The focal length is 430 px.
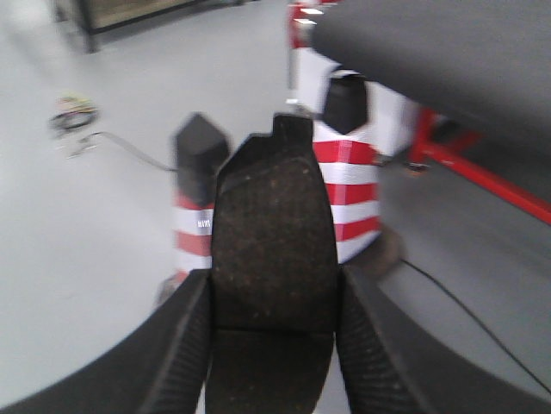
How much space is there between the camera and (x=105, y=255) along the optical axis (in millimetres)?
1470

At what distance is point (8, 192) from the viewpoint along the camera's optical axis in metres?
1.710

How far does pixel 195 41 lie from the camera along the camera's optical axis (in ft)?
8.958

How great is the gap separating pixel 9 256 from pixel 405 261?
1.349m

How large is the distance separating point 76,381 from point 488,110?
73.0 cm

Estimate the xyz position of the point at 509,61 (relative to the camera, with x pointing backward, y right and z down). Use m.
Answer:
(-0.695, 0.381, -0.214)

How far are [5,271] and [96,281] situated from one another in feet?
1.054

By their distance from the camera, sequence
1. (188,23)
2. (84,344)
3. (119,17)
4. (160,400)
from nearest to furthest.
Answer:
1. (160,400)
2. (84,344)
3. (119,17)
4. (188,23)

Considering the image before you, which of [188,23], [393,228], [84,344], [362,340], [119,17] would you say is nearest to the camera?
[362,340]

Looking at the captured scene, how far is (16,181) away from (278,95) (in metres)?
1.272

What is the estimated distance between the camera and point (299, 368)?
0.134 metres

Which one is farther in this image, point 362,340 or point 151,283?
point 151,283

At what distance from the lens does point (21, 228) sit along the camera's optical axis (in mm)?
1569

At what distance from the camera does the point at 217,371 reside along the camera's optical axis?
0.134 metres

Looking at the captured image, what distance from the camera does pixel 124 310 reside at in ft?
4.295

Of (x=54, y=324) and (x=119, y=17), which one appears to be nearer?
(x=54, y=324)

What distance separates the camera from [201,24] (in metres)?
2.921

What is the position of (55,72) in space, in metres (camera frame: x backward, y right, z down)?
(-2.448, -1.254, -0.694)

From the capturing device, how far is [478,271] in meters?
1.392

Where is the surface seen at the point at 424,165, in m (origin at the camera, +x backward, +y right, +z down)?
(-1.736, 0.611, -0.115)

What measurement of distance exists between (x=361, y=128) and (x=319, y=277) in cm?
97.3

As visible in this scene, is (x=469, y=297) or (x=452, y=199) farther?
(x=452, y=199)

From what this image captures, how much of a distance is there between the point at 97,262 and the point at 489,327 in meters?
1.252
